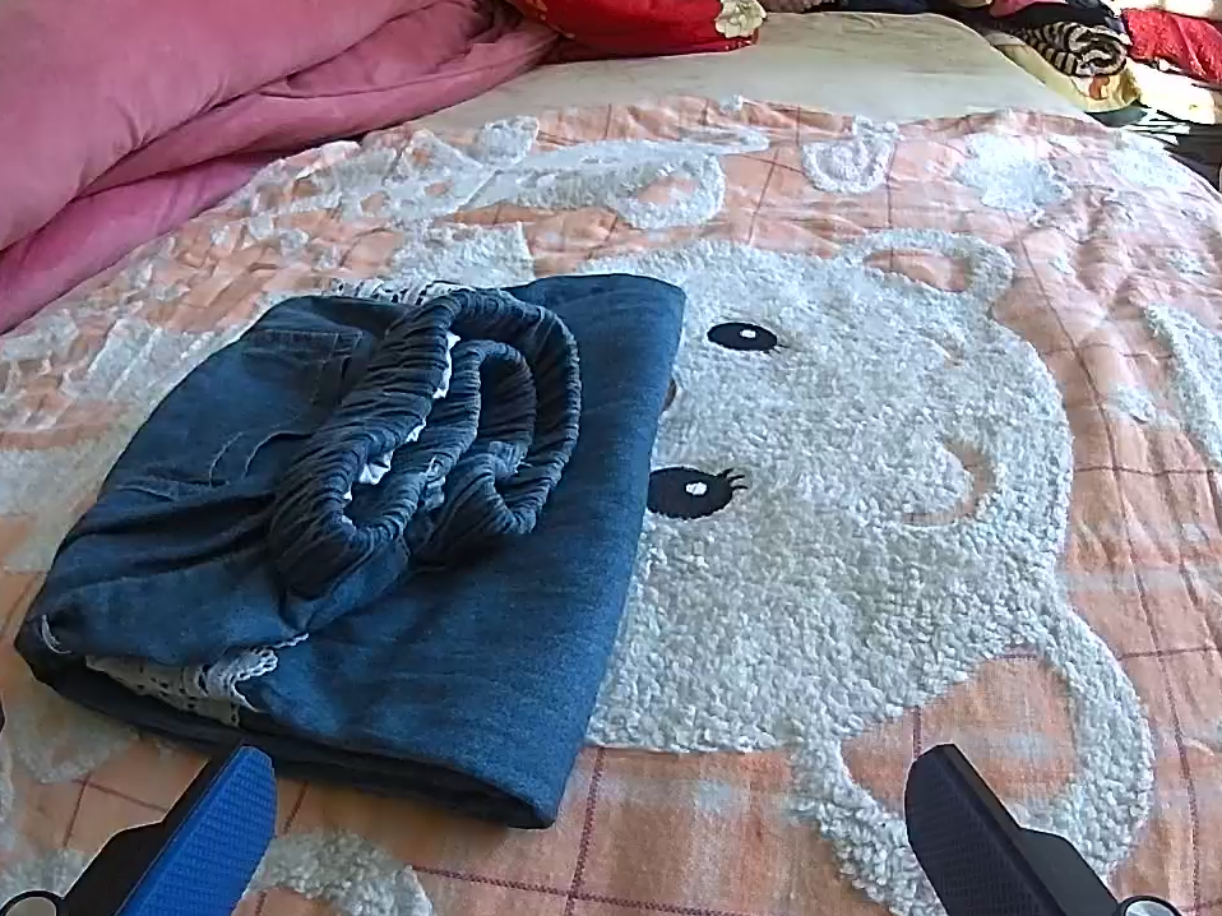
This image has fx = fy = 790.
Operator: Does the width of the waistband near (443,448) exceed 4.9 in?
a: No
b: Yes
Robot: a
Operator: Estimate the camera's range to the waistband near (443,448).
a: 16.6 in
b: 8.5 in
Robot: b
